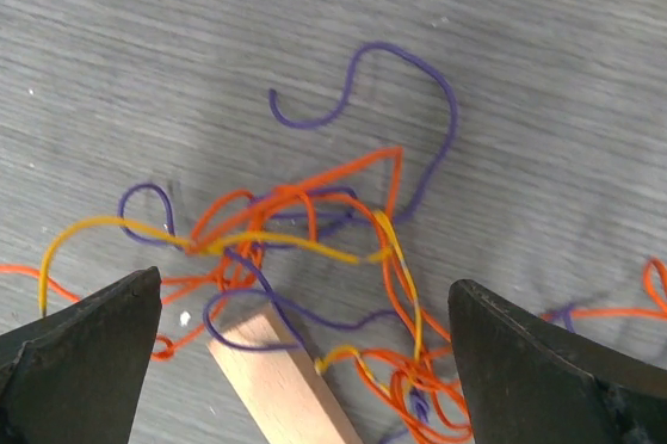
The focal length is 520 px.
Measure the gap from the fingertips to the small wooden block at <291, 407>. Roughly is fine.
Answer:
5 centimetres.
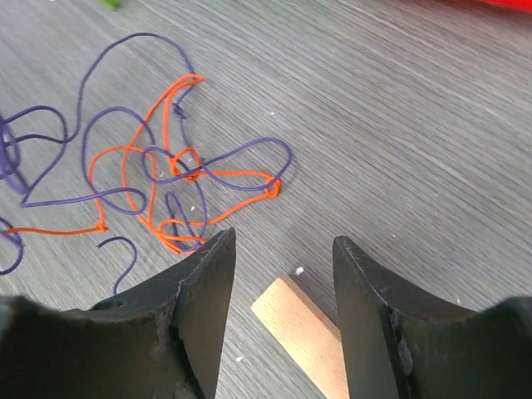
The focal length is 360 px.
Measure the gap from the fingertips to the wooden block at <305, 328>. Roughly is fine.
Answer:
6 centimetres.
